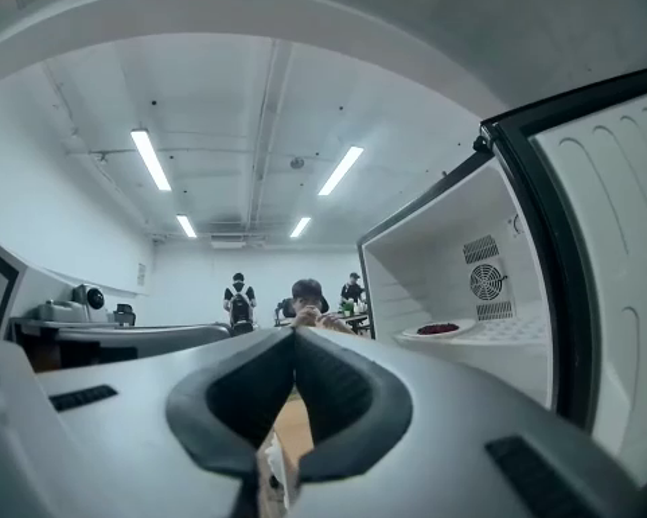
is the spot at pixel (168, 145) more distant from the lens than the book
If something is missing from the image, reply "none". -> none
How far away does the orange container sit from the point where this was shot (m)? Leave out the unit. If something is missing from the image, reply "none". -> none
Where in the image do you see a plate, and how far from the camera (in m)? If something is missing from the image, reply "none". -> (437, 330), 0.39 m
